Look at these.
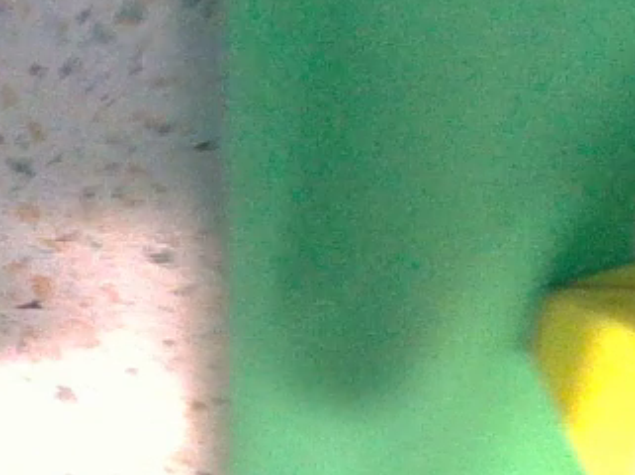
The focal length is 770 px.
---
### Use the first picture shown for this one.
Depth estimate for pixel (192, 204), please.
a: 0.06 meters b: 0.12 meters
b

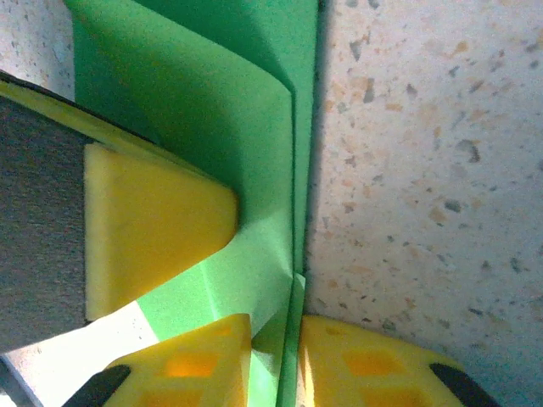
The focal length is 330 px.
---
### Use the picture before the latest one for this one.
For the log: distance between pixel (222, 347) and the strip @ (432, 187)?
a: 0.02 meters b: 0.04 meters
b

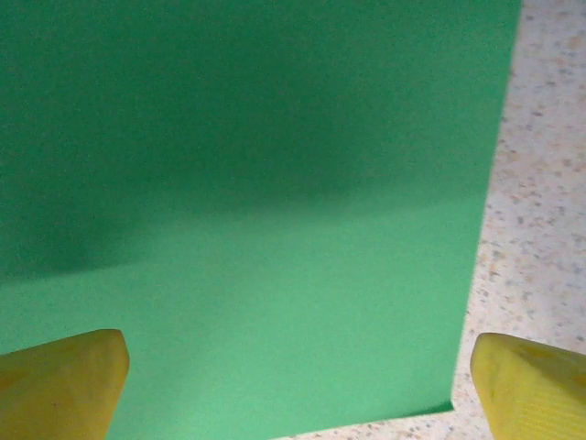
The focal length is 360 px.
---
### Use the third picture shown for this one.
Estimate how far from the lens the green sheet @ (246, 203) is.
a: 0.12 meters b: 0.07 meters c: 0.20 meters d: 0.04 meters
a

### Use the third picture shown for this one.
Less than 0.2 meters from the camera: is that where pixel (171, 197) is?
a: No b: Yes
b

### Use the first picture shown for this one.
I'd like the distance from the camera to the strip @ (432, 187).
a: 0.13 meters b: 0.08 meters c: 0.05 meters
a

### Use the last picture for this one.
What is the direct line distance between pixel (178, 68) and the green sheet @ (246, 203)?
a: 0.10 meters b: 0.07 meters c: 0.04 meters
c

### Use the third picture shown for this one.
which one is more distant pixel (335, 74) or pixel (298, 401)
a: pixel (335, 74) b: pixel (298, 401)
b

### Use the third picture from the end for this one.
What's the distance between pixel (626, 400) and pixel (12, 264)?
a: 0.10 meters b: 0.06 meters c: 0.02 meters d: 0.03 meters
a

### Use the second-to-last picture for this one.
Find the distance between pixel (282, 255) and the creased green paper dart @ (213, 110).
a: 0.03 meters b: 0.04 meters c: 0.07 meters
b

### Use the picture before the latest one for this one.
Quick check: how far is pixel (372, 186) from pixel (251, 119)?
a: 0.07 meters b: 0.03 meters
b

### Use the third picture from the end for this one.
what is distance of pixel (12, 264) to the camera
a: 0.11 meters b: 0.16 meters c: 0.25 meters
a

